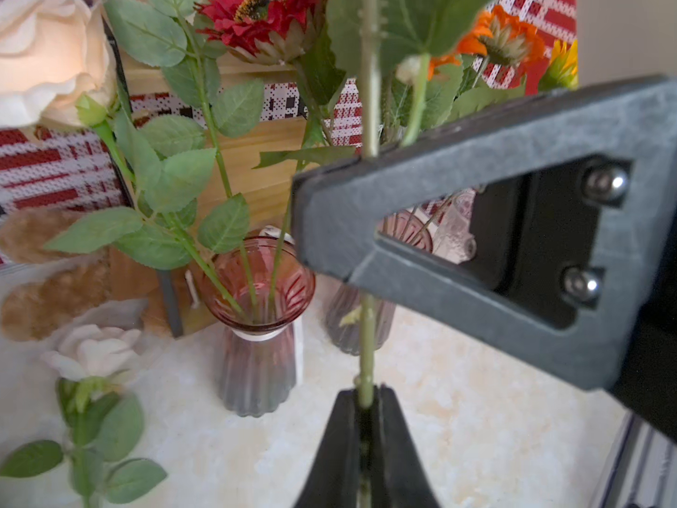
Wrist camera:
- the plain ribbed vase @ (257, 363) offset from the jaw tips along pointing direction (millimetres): 170
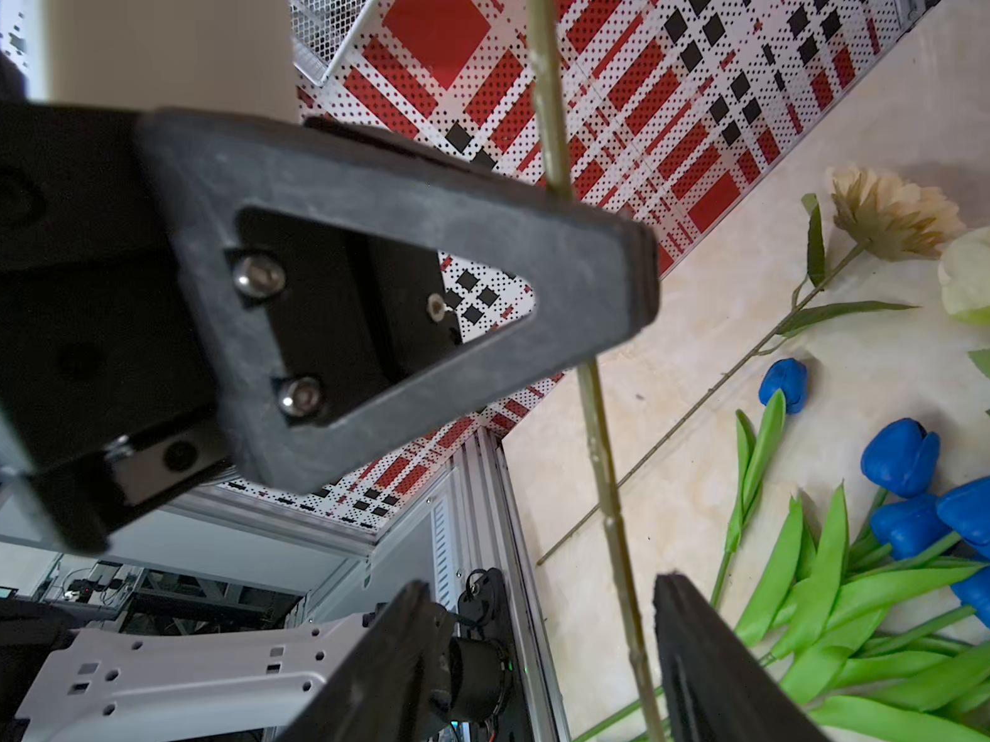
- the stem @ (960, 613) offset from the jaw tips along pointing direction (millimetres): 86
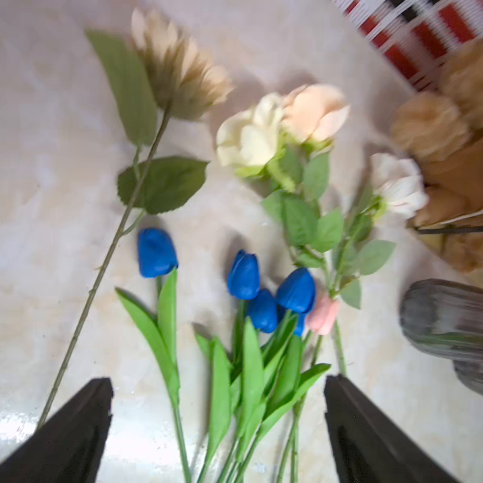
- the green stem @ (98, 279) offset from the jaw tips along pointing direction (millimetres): 129
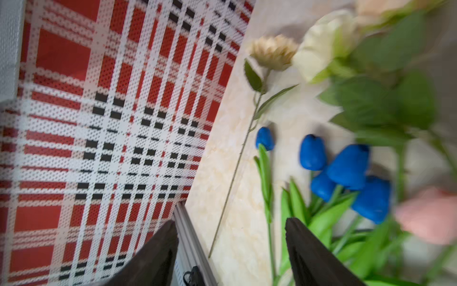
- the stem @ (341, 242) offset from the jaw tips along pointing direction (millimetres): 50
